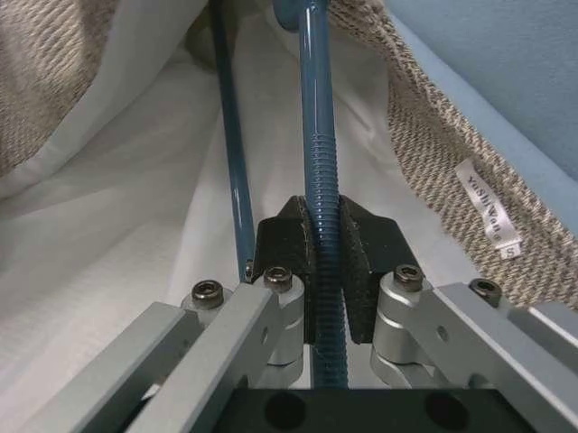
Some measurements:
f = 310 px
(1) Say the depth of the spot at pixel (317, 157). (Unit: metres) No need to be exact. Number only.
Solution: 0.16
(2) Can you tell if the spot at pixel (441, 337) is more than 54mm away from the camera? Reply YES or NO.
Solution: YES
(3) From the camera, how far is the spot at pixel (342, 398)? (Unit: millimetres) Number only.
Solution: 67
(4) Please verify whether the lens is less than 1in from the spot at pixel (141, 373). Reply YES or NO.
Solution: NO
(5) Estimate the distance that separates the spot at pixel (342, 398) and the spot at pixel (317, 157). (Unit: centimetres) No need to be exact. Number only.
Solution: 12
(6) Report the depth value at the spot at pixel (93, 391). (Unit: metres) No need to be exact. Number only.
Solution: 0.07
